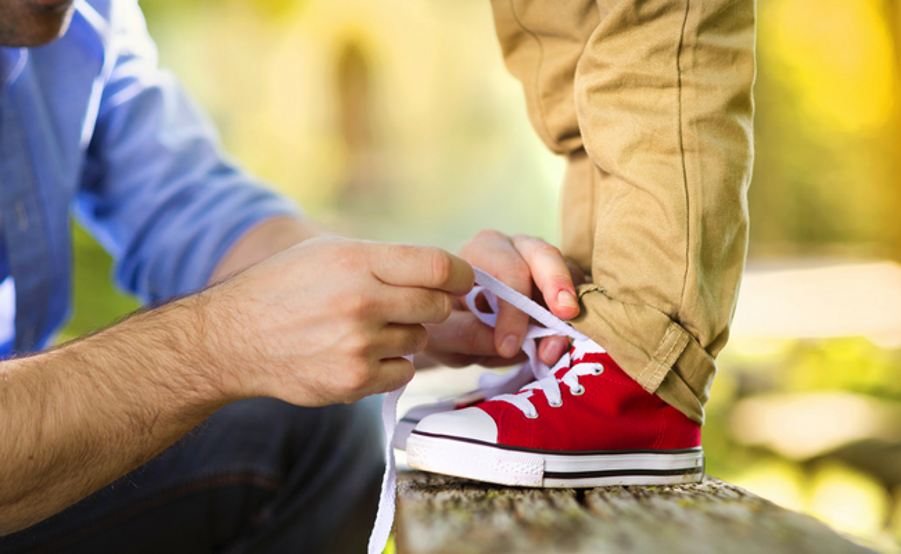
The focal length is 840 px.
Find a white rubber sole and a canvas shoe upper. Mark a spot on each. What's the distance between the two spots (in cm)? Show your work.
White rubber sole: pixel (550, 464), depth ≈ 46.0 cm
Canvas shoe upper: pixel (566, 431), depth ≈ 47.0 cm
Gap across the image ≈ 1.9 cm
Depth gap = 47.0 - 46.0 = 1.0 cm
Straight-line distance = √(gap across the image² + depth gap²) = √(1.9² + 1.0²) = 2.1 cm
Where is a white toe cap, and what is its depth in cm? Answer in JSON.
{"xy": [462, 424], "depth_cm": 45.7}
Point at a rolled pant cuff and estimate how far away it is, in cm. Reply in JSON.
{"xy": [649, 349], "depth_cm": 48.0}
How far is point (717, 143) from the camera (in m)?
0.488
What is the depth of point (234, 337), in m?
0.457
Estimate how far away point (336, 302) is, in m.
0.437
